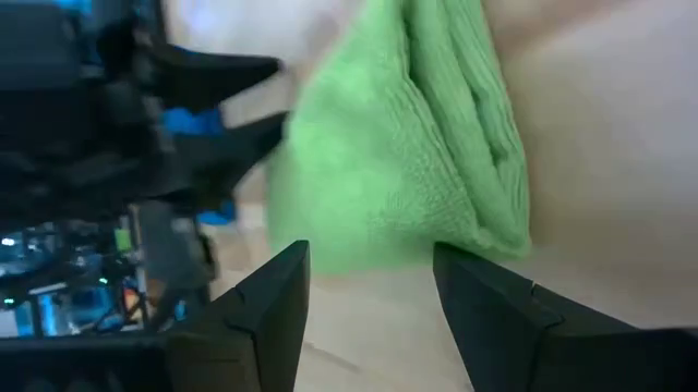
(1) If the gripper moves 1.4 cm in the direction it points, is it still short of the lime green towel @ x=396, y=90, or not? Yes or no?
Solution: yes
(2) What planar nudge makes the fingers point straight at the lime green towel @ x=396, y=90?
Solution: right by 0.6 cm / up by 4.7 cm
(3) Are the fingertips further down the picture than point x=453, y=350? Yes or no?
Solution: no
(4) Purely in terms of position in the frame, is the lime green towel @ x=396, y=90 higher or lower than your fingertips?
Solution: higher
